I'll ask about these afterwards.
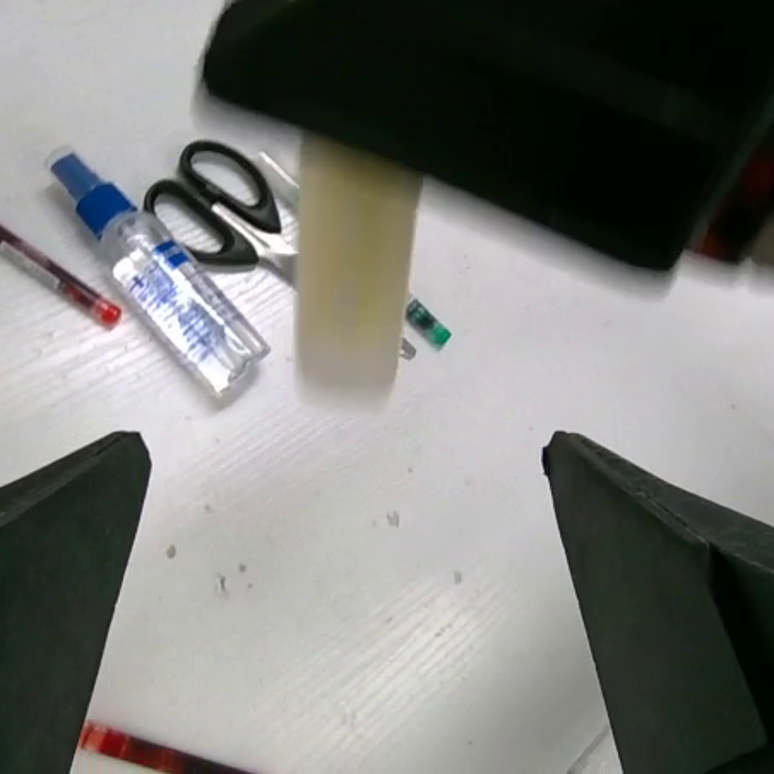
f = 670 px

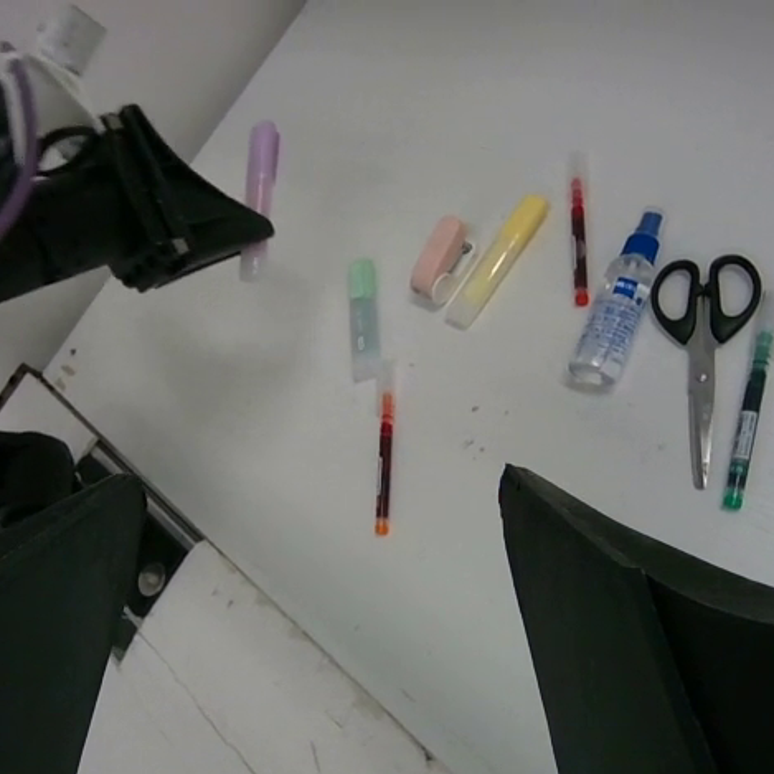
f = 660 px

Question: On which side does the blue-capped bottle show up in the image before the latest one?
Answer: Left

